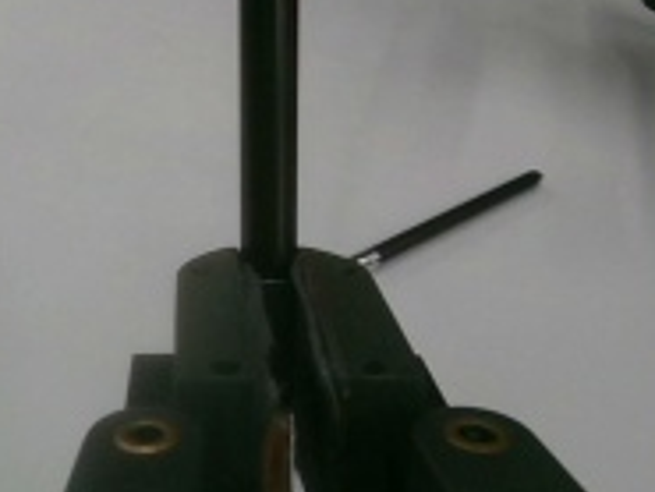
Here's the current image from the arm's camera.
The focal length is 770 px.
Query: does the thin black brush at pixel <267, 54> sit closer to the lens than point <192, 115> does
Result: Yes
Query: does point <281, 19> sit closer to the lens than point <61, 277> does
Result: Yes
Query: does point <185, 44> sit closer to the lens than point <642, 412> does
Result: No
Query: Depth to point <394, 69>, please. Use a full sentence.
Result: The range from the camera to point <394, 69> is 37.8 cm.
